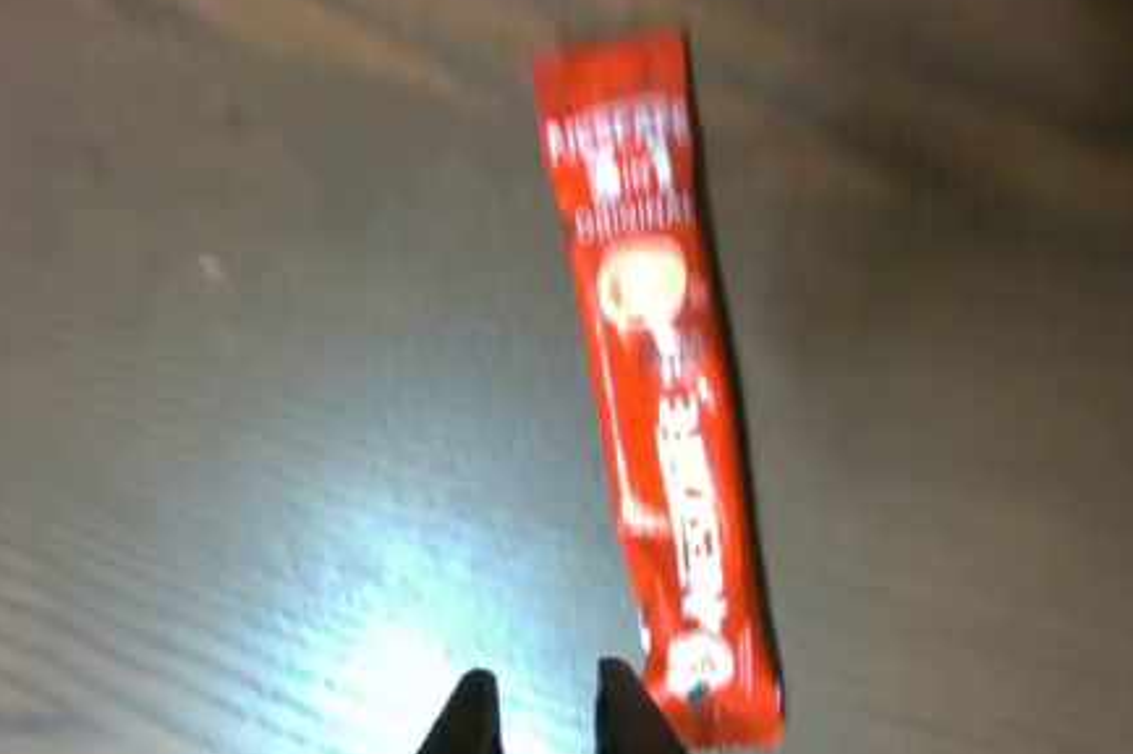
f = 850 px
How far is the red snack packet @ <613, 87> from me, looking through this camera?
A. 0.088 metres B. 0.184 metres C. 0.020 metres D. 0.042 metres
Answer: B
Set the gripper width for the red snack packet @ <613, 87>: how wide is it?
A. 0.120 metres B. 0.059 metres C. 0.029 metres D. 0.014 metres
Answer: C
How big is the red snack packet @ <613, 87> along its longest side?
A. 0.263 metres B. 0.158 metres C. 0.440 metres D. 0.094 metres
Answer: B
